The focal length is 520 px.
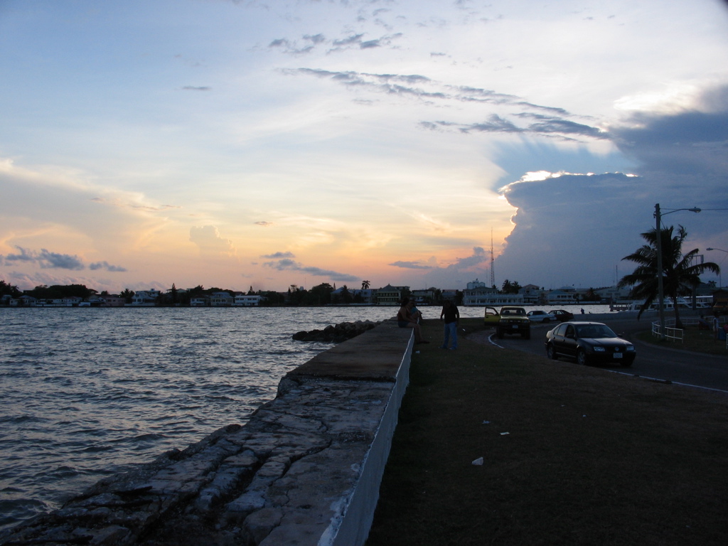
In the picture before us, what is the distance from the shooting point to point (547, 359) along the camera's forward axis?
55.0 feet

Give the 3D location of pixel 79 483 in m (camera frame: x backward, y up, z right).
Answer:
(-9.10, -3.65, -4.94)

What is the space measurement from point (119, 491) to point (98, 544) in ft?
2.45

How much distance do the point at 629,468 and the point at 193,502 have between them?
455cm

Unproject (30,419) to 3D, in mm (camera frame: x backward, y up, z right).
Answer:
(-13930, -3906, -8863)

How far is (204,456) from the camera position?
4309mm

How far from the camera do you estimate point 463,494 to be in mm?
5031

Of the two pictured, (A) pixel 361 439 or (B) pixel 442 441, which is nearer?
(A) pixel 361 439

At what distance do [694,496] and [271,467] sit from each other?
3.91 metres

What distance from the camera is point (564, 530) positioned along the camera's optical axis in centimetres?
424

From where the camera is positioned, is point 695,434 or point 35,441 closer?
point 695,434

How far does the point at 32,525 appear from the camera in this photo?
123 inches

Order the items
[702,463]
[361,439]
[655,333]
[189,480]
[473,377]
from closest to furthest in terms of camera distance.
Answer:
[189,480]
[361,439]
[702,463]
[473,377]
[655,333]

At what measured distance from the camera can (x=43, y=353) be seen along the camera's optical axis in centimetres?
3209

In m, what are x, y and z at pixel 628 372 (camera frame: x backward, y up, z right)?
(-15.52, -2.94, 7.83)

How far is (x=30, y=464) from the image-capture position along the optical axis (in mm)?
10094

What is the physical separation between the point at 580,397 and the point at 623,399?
2.47ft

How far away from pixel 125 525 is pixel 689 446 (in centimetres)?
636

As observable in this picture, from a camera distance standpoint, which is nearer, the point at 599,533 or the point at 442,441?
the point at 599,533

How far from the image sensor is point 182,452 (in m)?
4.88

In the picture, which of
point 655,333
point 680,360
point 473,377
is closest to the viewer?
point 473,377

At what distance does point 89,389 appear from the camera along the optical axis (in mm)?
18859

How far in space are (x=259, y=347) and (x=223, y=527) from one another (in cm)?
3420
